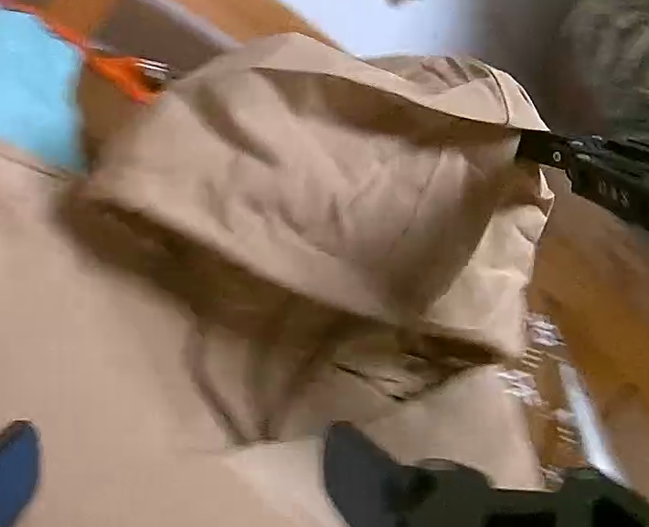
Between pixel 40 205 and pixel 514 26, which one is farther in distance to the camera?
pixel 514 26

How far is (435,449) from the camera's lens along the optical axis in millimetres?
477

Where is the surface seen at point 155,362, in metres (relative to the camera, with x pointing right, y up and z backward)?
(-0.088, -0.052, -0.350)

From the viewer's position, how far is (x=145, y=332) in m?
0.354

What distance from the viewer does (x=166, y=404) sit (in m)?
0.340

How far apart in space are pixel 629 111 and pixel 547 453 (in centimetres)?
38.3

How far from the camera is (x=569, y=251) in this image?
2.589 ft

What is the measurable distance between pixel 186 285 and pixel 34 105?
16.2 cm

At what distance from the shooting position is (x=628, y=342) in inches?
27.69

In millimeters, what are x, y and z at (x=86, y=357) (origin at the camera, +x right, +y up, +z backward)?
(-113, -45, -310)

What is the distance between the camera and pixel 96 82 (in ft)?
1.620

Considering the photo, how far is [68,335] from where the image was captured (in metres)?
0.308

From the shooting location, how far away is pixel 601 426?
694 millimetres

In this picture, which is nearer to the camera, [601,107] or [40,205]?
[40,205]

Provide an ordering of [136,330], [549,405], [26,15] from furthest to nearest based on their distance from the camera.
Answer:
[549,405] → [26,15] → [136,330]

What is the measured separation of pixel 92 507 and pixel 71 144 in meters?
0.254

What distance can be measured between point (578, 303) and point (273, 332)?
0.473 meters
